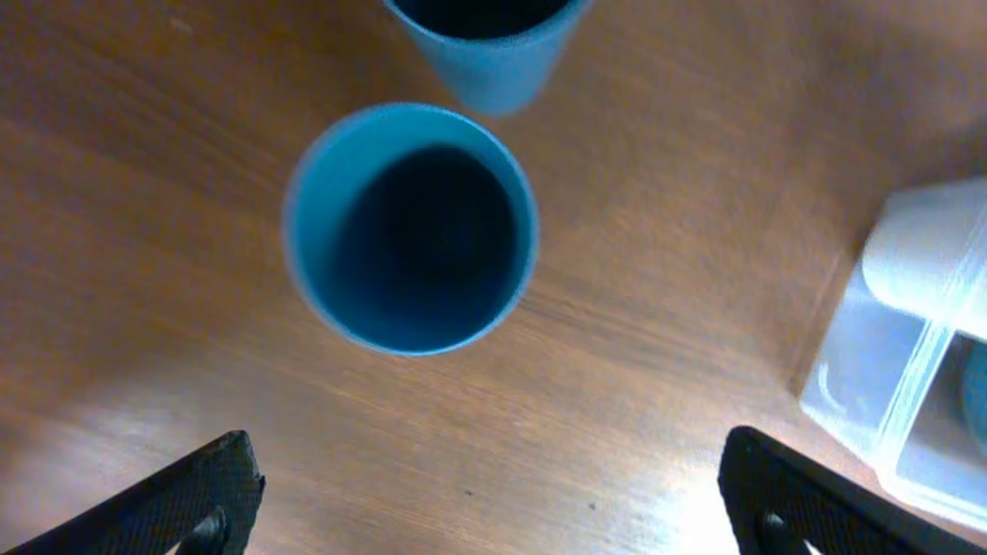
Toward the container at pixel (910, 318) in the image: is the blue cup at pixel (412, 213) moved up or down? -> Down
For the container at pixel (910, 318) to end up at the blue cup at pixel (412, 213), does it shift right or left? -> Left
would the gripper's fingertips end up short of the container at pixel (910, 318) after going 20 centimetres forward? -> No
